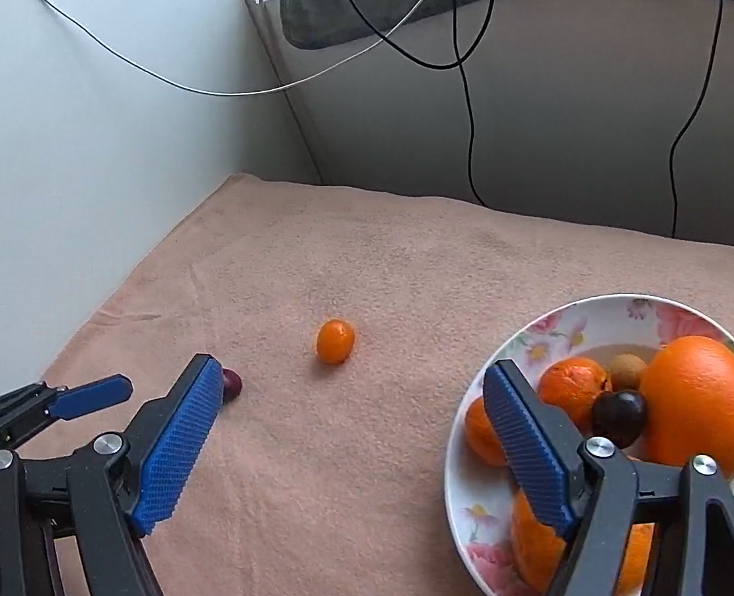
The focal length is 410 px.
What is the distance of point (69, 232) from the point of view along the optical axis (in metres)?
0.320

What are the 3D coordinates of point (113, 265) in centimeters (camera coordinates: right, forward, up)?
(-27.1, 37.4, 2.9)

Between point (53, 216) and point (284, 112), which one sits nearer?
point (53, 216)

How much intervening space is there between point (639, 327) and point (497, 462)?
111 mm

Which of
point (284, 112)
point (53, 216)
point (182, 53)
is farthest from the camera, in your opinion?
point (284, 112)

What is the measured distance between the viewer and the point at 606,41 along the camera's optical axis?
0.261 meters

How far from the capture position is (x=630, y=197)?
0.361m

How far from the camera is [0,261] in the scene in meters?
0.261

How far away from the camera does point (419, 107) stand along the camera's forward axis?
423 millimetres

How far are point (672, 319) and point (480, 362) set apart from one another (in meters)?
0.119

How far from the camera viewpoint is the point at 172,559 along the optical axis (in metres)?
0.193

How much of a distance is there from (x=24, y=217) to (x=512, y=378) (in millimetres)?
405

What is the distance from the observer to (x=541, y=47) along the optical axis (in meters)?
0.300

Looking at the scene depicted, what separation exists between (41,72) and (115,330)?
0.877 ft

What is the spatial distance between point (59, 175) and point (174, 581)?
1.174 feet

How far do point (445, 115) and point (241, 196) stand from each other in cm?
25.0

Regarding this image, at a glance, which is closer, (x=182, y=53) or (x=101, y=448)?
(x=101, y=448)

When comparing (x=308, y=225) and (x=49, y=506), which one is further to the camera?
(x=308, y=225)

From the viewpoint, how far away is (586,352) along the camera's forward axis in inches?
7.87

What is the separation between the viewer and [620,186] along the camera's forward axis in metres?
0.359

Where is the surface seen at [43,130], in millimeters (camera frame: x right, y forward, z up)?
(-301, 265, 147)

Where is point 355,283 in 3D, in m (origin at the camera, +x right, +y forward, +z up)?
(-0.009, 0.305, 0.011)

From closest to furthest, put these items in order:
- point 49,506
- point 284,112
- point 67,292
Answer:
point 49,506 → point 67,292 → point 284,112
